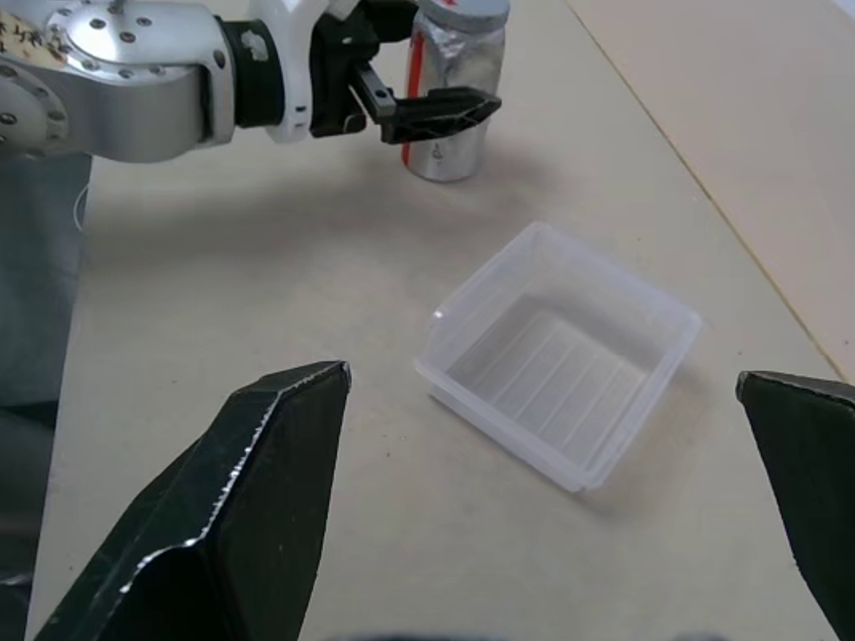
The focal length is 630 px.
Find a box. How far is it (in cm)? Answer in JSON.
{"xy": [558, 354], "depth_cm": 32.2}
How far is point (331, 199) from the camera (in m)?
0.359
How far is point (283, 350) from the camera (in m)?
0.288
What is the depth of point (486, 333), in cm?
31.9
